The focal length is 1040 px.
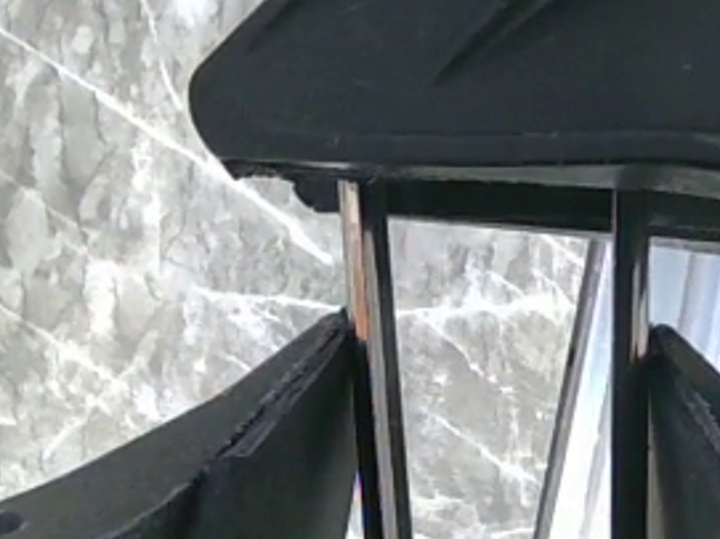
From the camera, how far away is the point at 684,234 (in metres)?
0.134

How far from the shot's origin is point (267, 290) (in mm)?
391

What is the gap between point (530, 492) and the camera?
0.416m

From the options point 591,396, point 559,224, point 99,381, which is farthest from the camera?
point 591,396

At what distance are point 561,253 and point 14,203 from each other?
20.3cm

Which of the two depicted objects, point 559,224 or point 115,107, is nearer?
point 559,224

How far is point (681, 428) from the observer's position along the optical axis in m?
0.104

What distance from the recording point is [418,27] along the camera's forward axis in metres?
0.122

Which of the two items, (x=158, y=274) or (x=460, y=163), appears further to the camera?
(x=158, y=274)

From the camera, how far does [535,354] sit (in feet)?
1.369

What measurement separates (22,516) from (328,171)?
2.29 inches

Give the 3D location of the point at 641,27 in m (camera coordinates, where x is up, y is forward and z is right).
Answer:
(0.026, 0.109, 0.030)

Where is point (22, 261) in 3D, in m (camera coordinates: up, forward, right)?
(0.003, 0.370, -0.110)

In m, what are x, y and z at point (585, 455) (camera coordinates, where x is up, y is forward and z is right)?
(-0.076, 0.422, 0.093)

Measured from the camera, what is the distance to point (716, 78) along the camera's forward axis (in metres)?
0.104

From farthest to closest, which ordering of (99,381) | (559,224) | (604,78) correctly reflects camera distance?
(99,381), (559,224), (604,78)

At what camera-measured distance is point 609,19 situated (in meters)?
0.110

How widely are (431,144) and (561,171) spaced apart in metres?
0.016

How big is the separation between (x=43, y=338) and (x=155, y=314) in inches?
1.42

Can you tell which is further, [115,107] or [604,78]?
[115,107]

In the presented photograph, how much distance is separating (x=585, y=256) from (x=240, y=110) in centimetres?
31.0

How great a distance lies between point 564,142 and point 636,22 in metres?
0.016

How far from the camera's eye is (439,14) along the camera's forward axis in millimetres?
121
